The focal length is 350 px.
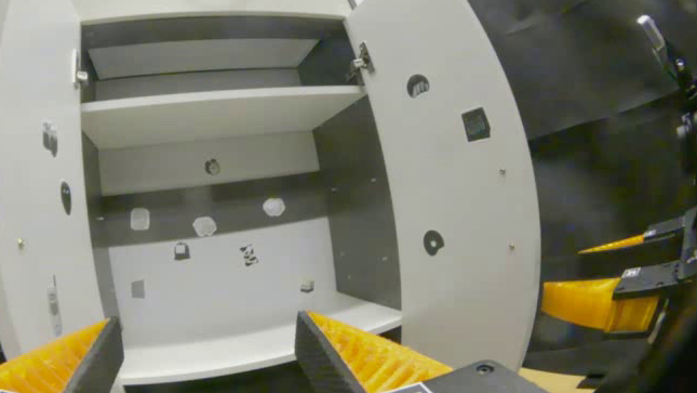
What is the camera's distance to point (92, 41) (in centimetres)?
38.5

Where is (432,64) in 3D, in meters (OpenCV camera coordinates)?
(0.128, -0.191, 0.433)

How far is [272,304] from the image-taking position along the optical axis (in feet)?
2.352

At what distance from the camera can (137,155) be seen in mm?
595

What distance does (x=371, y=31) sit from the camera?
51.7 cm

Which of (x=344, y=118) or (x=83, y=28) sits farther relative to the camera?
(x=344, y=118)

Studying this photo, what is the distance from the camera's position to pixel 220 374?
41.1 centimetres

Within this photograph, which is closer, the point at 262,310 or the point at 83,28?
the point at 83,28

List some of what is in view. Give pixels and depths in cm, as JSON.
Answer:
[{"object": "cabinet", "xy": [212, 204], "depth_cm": 66.8}]

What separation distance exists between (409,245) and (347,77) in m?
0.350

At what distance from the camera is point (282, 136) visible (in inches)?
30.52

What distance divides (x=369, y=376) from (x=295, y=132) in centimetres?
74.3

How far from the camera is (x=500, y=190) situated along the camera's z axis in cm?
38.6

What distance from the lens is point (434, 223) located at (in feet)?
1.620

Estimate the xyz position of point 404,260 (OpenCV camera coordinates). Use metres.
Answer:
(0.099, 0.118, 0.567)

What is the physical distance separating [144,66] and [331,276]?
0.673 meters

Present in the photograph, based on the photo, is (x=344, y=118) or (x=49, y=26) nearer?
(x=49, y=26)

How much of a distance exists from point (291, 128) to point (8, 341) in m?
0.704
